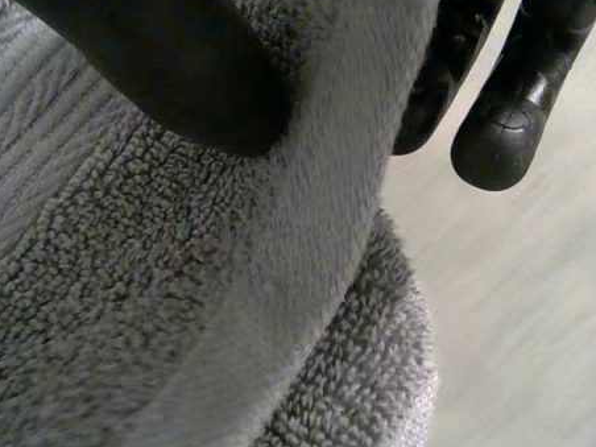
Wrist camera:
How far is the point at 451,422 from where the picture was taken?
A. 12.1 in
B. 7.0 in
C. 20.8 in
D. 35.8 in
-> C. 20.8 in
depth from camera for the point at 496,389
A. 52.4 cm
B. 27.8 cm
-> A. 52.4 cm
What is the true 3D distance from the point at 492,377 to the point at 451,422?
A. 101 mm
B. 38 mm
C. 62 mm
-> C. 62 mm
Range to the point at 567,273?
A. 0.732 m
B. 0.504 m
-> B. 0.504 m
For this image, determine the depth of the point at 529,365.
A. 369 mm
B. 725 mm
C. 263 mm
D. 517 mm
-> D. 517 mm
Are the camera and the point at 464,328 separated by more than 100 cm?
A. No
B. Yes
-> A. No
